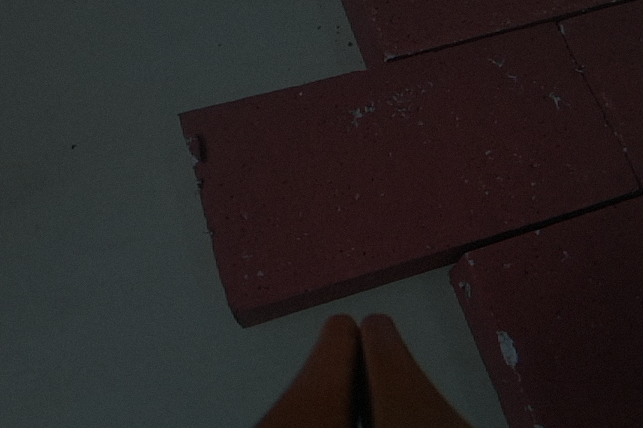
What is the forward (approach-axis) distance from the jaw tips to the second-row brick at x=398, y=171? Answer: 18.9 cm.
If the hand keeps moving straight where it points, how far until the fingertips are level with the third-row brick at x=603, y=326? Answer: 13.9 cm.
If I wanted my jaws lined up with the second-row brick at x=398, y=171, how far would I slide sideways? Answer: 2.4 cm to the right.
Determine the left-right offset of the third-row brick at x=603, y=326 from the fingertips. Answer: 12.5 cm to the right.
